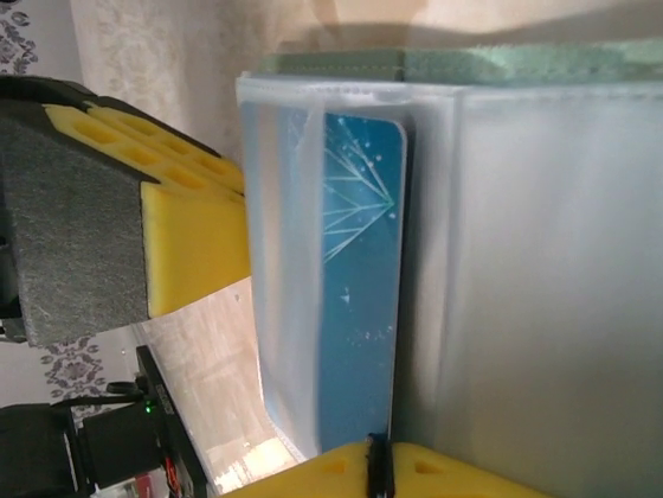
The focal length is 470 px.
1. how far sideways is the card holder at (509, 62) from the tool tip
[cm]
right: 1.8 centimeters
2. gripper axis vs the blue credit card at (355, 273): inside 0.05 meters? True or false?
true
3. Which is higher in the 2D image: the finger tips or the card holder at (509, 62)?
the card holder at (509, 62)
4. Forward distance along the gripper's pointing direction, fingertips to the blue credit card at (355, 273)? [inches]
0.4 inches
